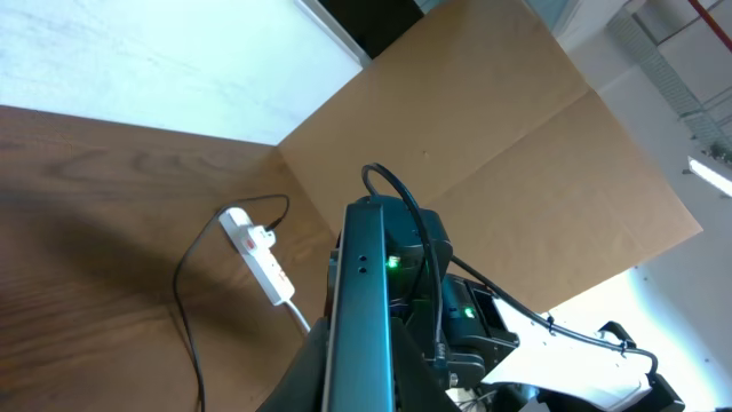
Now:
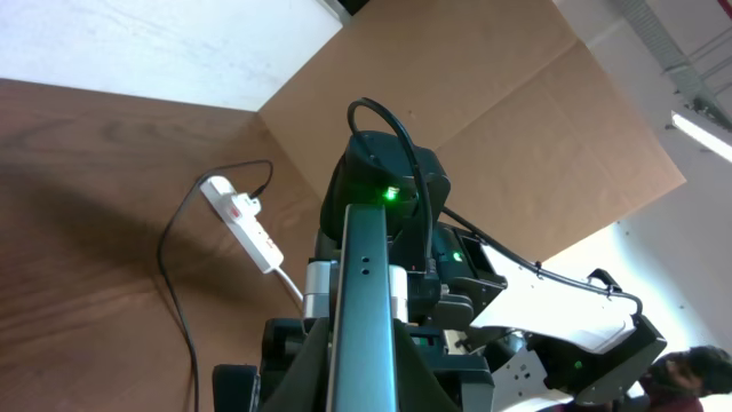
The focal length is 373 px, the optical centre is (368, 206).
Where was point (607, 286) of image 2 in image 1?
[621, 342]
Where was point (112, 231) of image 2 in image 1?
[133, 258]
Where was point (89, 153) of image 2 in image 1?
[118, 183]
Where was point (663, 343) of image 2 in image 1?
[682, 406]
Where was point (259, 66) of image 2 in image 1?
[281, 104]
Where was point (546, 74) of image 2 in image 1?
[558, 121]
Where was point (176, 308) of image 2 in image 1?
[188, 336]
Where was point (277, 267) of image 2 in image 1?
[288, 300]
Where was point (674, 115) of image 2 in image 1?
[691, 160]
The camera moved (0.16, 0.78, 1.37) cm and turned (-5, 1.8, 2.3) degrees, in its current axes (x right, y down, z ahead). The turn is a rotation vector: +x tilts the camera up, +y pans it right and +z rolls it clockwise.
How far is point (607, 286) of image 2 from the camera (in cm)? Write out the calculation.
In image 1: (621, 342)
Lens distortion: small
With the camera's turn undone = (621, 342) rotated by (5, -1.8, -2.3) degrees = (602, 294)
Shift in y = 294 - 286 = 8 px, too small to triangulate
Depth ≈ 37.6 cm
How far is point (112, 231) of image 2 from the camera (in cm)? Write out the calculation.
In image 1: (133, 258)
Lens distortion: small
With the camera's turn undone = (133, 258) rotated by (5, -1.8, -2.3) degrees = (120, 236)
Shift in x = 120 - 112 = 8 px, too small to triangulate
Depth ≈ 48.8 cm
